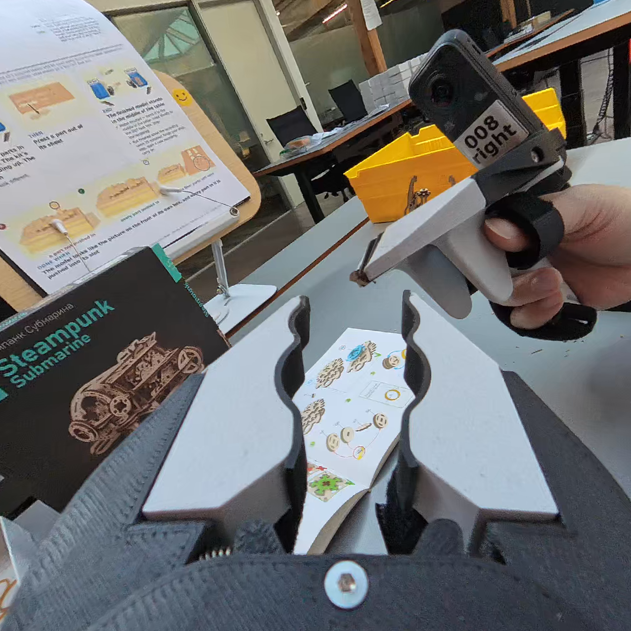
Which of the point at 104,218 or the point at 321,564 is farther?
the point at 104,218

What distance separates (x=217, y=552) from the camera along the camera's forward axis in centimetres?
6.7

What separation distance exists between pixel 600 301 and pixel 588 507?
204 millimetres

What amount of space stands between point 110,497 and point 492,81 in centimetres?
26.6

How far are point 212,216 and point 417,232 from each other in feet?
1.43

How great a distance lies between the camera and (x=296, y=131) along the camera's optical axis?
10.461ft

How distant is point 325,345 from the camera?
41.5 cm

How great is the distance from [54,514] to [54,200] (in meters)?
0.34

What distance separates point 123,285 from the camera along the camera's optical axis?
0.34 meters

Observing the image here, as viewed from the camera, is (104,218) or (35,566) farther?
(104,218)

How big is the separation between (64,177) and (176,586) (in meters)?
0.53

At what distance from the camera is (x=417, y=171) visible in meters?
0.55

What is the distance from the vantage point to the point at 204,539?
62 mm

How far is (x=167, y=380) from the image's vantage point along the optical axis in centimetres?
36.9

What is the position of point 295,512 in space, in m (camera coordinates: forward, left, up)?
(0.226, 0.010, -0.123)

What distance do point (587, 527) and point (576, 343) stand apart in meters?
0.25

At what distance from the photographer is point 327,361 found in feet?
1.26

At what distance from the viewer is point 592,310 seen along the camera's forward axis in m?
0.19

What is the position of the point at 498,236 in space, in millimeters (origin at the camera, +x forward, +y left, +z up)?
(164, -87, 37)

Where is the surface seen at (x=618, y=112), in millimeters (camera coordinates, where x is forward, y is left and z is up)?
(1979, -1782, 1189)
